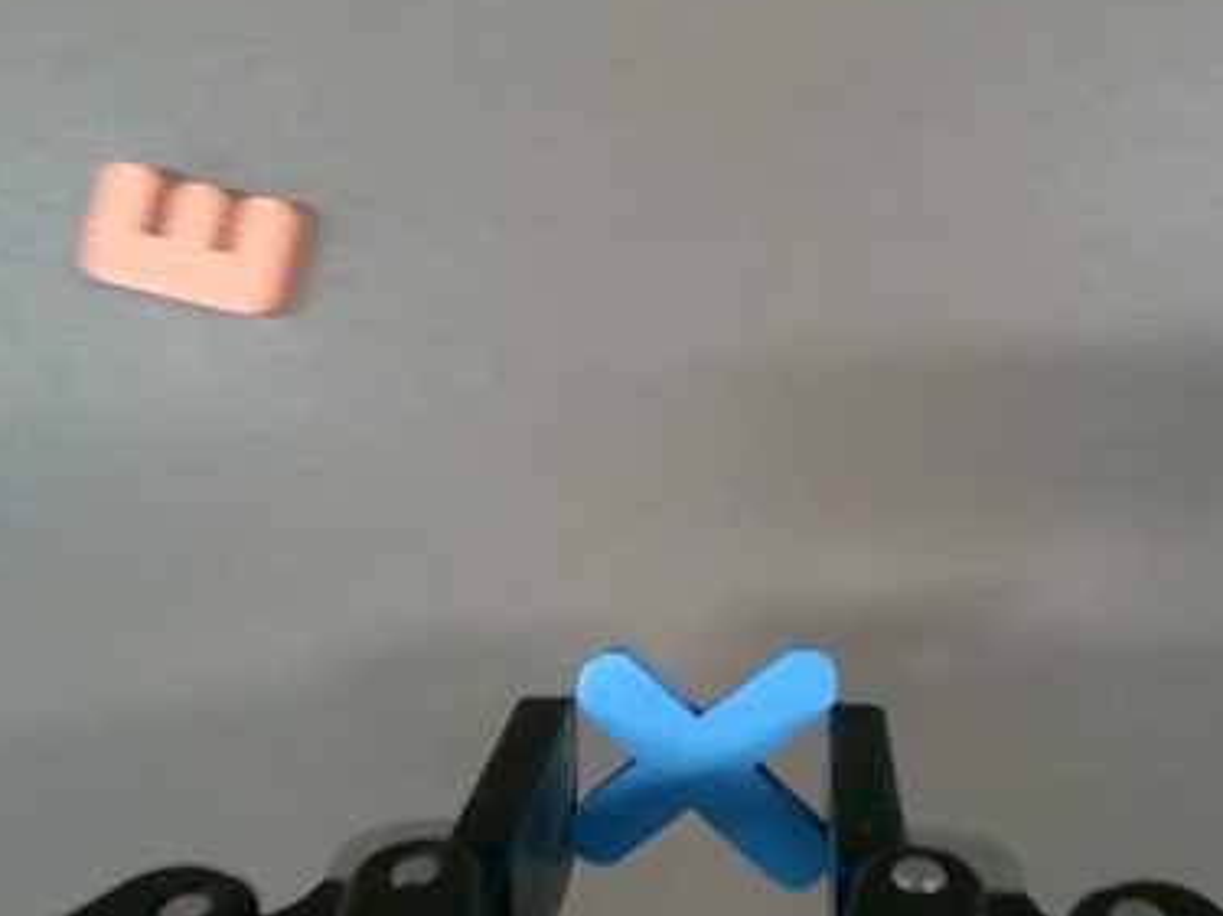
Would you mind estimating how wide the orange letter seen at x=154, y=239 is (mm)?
19 mm.
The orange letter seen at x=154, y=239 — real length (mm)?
34 mm.
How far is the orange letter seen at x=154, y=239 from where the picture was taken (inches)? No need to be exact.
8 in.
